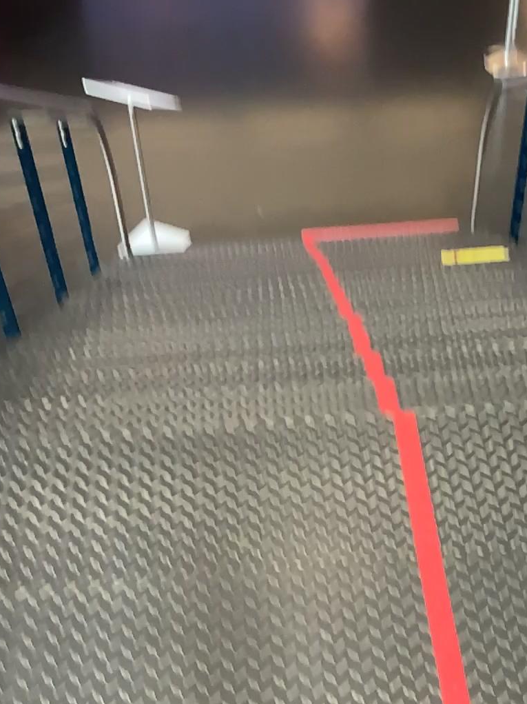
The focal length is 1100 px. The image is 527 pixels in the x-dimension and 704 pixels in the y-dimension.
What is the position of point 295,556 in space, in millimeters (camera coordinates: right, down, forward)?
(61, 389, 2081)

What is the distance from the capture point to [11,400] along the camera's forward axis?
278 centimetres

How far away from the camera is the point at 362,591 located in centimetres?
201

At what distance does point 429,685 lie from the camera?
1.85 meters

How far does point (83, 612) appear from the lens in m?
2.02

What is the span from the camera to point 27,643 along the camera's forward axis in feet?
6.50

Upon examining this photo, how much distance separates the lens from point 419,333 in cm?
326

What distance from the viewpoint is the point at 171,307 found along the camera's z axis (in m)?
4.08

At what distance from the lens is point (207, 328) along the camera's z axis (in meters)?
3.65

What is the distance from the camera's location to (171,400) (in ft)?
8.90

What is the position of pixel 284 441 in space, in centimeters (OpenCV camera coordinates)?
(5, 20, 238)

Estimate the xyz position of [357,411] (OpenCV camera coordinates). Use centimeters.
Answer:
(21, 13, 249)
